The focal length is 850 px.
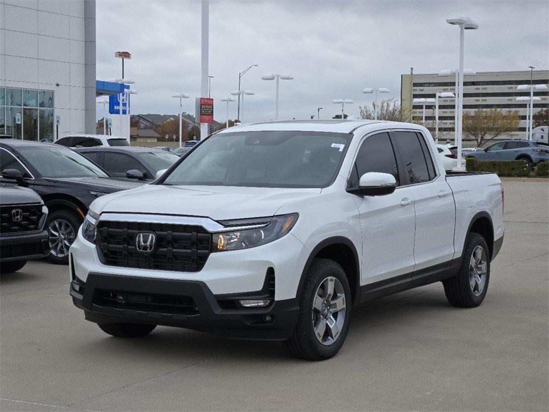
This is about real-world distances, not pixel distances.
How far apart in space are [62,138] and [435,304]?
66.9 feet

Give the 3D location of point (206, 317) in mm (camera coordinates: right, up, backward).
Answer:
(-467, -769, -5859)

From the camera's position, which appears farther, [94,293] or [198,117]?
[198,117]

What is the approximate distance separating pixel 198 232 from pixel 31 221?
16.6ft

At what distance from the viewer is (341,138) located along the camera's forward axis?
727 cm

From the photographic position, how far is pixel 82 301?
6.38 m

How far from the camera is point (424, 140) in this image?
8438 millimetres

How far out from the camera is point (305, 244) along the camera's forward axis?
604cm

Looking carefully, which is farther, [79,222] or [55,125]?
[55,125]

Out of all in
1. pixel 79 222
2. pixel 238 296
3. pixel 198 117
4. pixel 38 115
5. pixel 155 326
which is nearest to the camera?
pixel 238 296

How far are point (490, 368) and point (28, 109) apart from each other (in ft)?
145

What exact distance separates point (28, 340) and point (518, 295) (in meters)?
5.36

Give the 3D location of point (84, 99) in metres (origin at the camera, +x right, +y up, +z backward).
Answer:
(-11.30, 6.34, -50.75)

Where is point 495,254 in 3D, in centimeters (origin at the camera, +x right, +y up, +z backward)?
(244, -54, -941)

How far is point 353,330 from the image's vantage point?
24.7 feet

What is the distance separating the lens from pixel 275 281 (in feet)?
19.2

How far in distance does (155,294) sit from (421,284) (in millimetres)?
2877

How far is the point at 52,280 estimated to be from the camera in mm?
10375

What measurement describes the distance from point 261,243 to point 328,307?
0.92 metres

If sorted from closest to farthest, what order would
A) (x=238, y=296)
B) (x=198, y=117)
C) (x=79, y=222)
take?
(x=238, y=296) < (x=79, y=222) < (x=198, y=117)

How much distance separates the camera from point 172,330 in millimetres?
7520

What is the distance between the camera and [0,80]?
45.0m

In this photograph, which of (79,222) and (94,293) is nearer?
(94,293)
